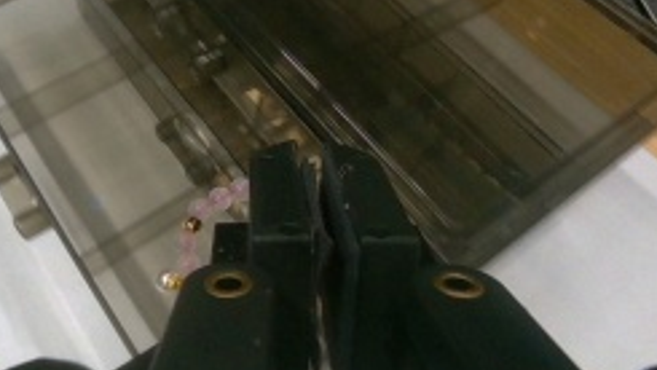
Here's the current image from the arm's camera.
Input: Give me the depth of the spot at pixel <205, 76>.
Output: Roughly 8.2 in from the viewpoint.
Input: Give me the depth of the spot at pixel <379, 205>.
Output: Roughly 3.4 in from the viewpoint.
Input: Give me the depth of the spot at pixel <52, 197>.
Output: Roughly 9.7 in from the viewpoint.
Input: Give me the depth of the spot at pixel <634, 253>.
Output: Roughly 11.5 in from the viewpoint.
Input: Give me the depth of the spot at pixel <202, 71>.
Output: Roughly 8.1 in from the viewpoint.
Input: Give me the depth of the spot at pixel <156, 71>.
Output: Roughly 9.3 in from the viewpoint.
